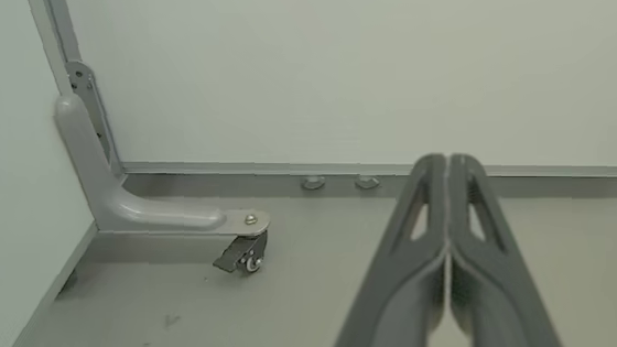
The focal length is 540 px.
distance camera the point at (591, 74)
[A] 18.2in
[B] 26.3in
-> [B] 26.3in
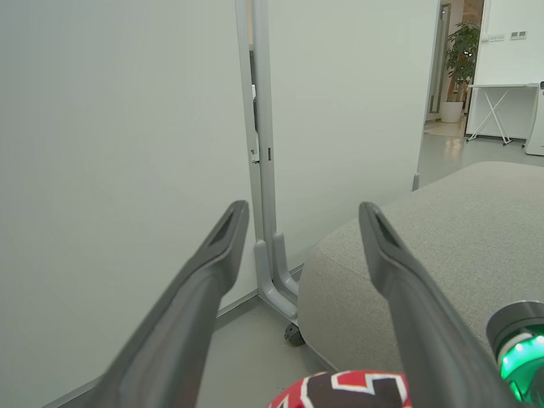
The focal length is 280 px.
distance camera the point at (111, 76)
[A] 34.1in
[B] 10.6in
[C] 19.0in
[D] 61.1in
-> [C] 19.0in
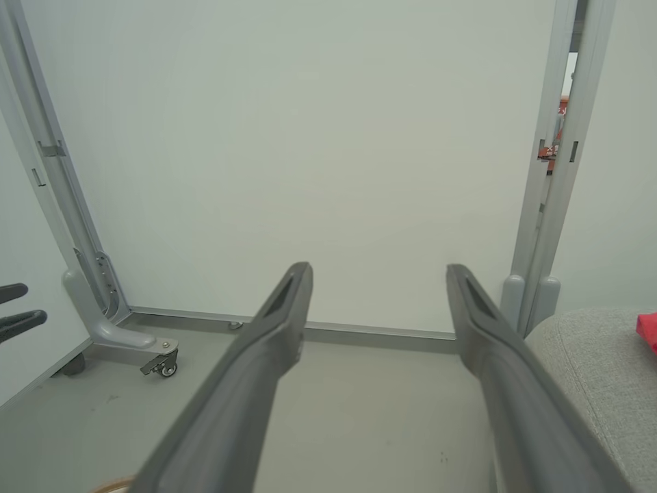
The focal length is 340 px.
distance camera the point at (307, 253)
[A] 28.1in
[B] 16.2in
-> [A] 28.1in
